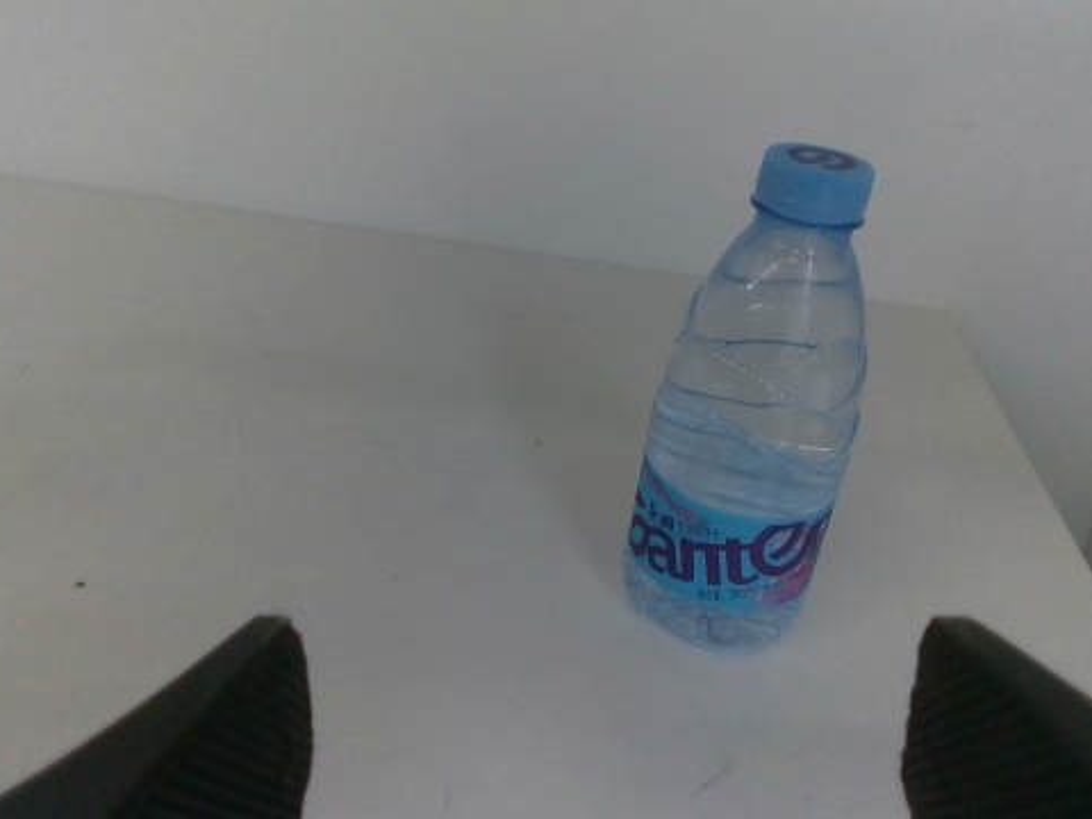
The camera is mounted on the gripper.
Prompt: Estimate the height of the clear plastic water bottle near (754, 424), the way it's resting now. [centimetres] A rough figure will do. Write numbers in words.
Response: seventeen centimetres

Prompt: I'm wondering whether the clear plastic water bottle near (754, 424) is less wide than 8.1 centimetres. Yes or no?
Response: yes

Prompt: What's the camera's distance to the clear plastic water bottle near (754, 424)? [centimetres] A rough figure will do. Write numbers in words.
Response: thirty centimetres

